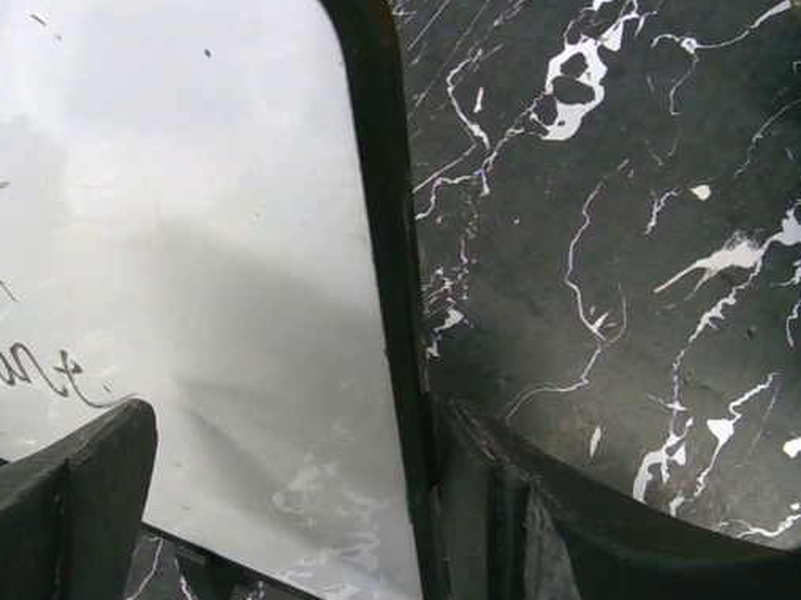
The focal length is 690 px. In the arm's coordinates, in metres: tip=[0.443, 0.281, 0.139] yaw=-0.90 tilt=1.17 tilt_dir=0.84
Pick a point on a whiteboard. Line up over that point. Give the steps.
Whiteboard: pixel (10, 157)
Where the gripper would land: (301, 417)
Offset right in the image: about -0.046 m
Offset up in the image: about 0.050 m
Image right, in the arm's axes = (cos(yaw), sin(yaw)) = (cos(-0.90), sin(-0.90)) = (0.622, -0.783)
Image up, in the arm's axes = (-sin(yaw), cos(yaw)) = (0.783, 0.622)
Move = offset right * image right + offset up * image up = -0.046 * (0.622, -0.783) + 0.050 * (0.783, 0.622) = (0.011, 0.067) m
New position = tip + move = (0.443, 0.281) + (0.011, 0.067) = (0.454, 0.348) m
Length of the move = sqrt(0.011^2 + 0.067^2) = 0.068 m
Lined up already (within 0.02 m)? 0.068 >= 0.02, so no
